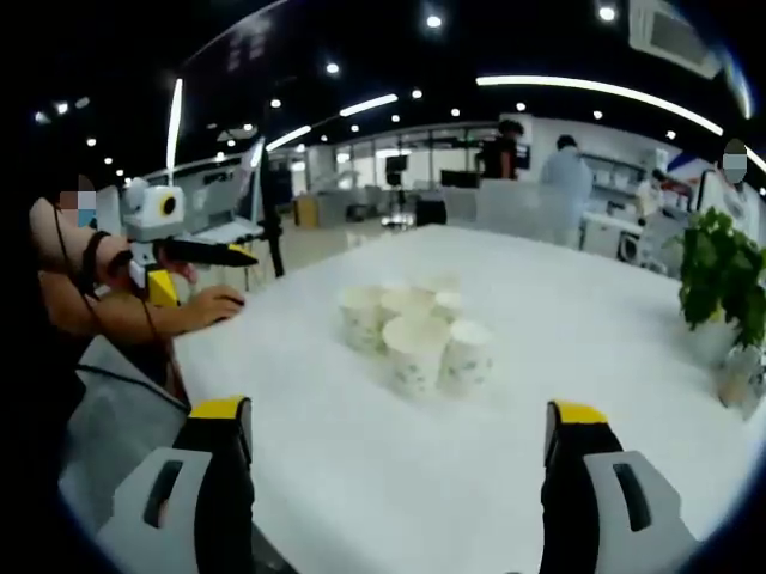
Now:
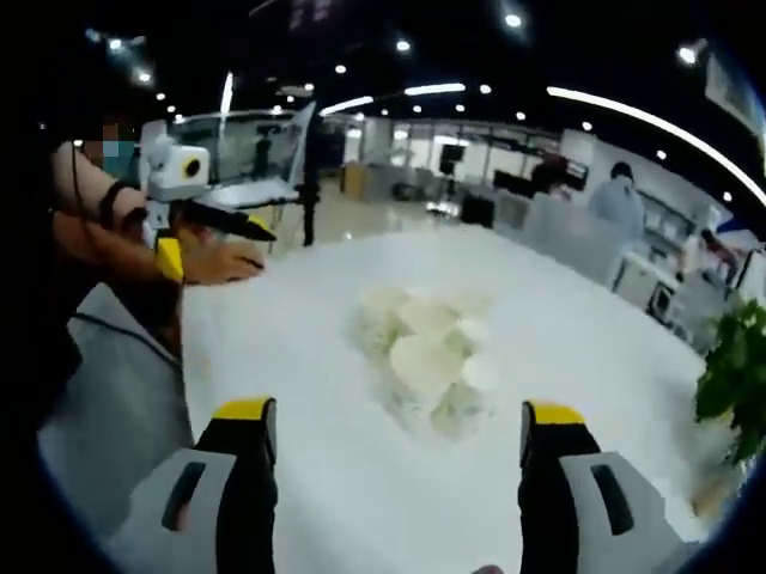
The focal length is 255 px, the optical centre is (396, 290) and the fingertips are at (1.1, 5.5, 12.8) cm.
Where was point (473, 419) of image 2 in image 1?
[473, 373]
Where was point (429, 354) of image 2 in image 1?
[418, 327]
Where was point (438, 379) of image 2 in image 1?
[433, 345]
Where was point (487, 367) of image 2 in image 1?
[473, 325]
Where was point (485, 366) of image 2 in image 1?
[471, 324]
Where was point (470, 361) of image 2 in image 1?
[456, 325]
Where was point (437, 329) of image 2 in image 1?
[419, 307]
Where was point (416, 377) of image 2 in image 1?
[412, 347]
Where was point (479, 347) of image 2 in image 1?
[461, 313]
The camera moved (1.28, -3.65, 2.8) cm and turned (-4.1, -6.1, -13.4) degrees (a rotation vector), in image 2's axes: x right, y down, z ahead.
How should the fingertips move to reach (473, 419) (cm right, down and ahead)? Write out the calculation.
Same point in image 1: (473, 373)
Lens distortion: too large to triangulate
Estimated depth ≈ 22.1 cm
Right of the camera ≈ 7.6 cm
Down from the camera ≈ 12.8 cm
From the fingertips = (right, down, depth) - fingertips = (7.6, 12.8, 22.1) - (1.1, 5.5, 12.8) = (6.5, 7.3, 9.3) cm
Between the fingers? no
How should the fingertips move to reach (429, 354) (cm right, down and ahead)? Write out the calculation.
Same point in image 1: (418, 327)
Lens distortion: small
With the camera's turn undone = (418, 327) rotated by (4.1, 6.1, 13.4) degrees = (438, 316)
Parallax in y = 316 - 354 = -38 px
Pixels from centre = 316 - 290 = 26 px
Depth = (focal length × move down - pixels from centre × move ahead) / parallax = (255 × (-3.65) - 26 × 2.8) / (-38) = (-930.75 - 72.8) / (-38) = -1003.55 / (-38) = 26.4 cm
Right of the camera ≈ 3.5 cm
Down from the camera ≈ 6.8 cm
From the fingertips = (right, down, depth) - fingertips = (3.5, 6.8, 26.4) - (1.1, 5.5, 12.8) = (2.4, 1.3, 13.6) cm
Between the fingers? no
